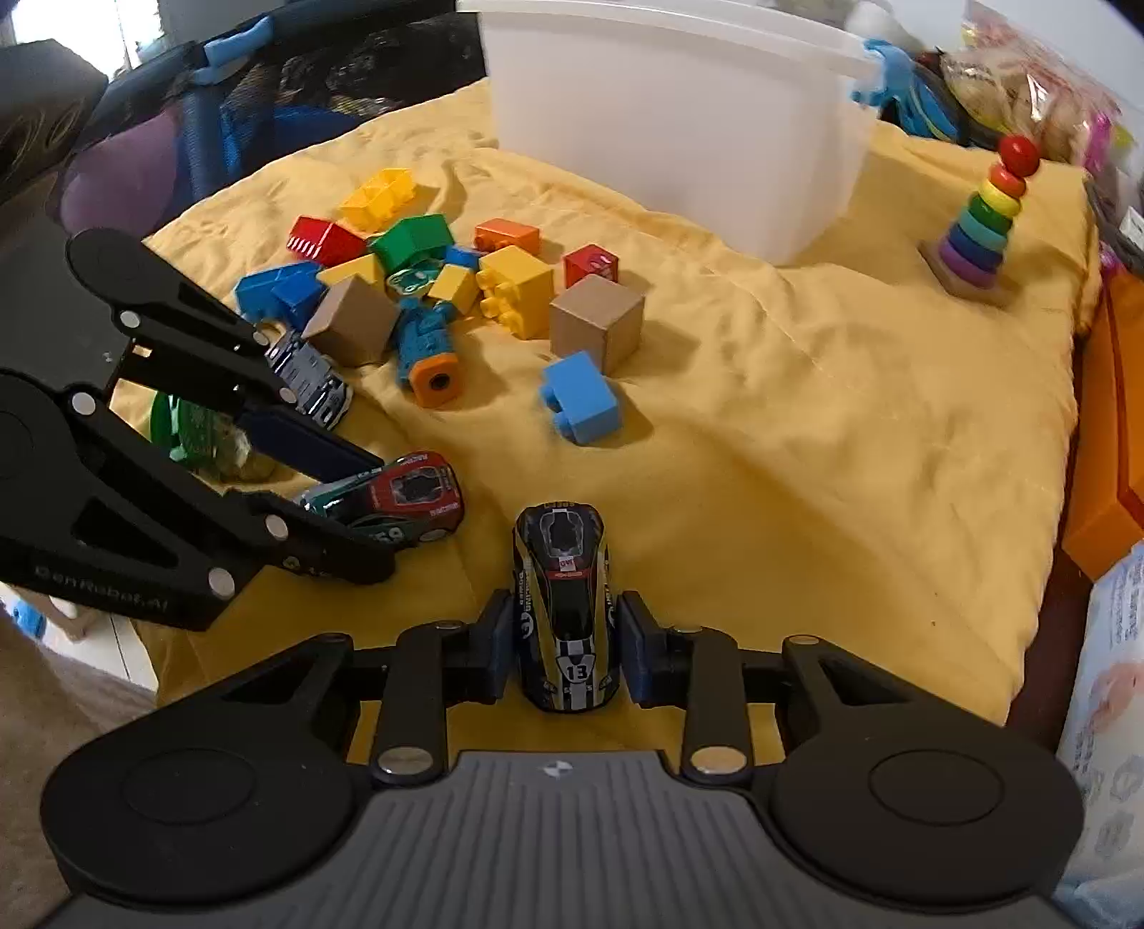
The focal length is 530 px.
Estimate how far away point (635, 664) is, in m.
0.106
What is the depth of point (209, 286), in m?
0.263
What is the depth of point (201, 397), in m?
0.142
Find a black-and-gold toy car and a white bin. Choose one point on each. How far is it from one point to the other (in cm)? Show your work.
Black-and-gold toy car: pixel (564, 608), depth ≈ 13.0 cm
White bin: pixel (680, 121), depth ≈ 23.2 cm
Difference across the image ≈ 23.2 cm
Depth difference = 23.2 − 13.0 = 10.2 cm
Distance = √(difference across the image² + depth difference²) = √(23.2² + 10.2²) = 25.3 cm
